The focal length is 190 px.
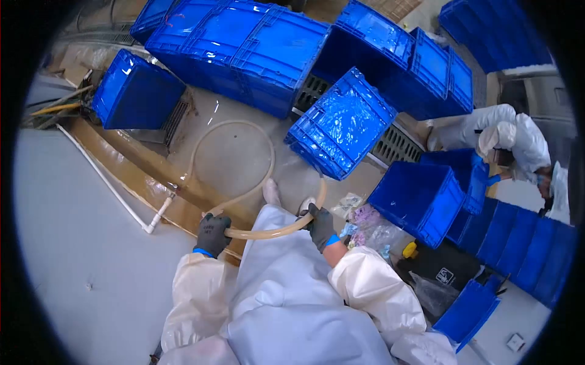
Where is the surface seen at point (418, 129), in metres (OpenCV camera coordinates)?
(0.969, -0.444, 1.231)

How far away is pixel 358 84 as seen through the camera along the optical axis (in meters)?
0.61

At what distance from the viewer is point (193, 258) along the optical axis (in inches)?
14.00

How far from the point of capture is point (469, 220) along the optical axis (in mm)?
1222

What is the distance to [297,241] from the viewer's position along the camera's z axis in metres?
0.61

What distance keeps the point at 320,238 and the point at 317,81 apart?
1.09 m

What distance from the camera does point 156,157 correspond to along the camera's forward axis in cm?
106.2

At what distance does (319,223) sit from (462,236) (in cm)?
172.6

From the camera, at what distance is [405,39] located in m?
0.61

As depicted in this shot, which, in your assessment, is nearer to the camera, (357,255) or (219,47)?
(357,255)

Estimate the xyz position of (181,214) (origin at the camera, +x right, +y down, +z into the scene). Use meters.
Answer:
(-0.706, 0.186, 0.970)

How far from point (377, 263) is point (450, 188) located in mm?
761

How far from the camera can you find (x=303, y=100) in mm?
1146

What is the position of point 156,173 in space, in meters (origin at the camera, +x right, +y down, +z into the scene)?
(-0.971, -0.075, 1.013)

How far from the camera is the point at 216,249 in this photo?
0.40m

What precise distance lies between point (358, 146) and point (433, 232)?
0.63 m

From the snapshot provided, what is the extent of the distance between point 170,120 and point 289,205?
107.7cm

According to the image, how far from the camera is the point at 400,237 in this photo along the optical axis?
134.2cm

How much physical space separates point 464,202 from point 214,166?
1.54m
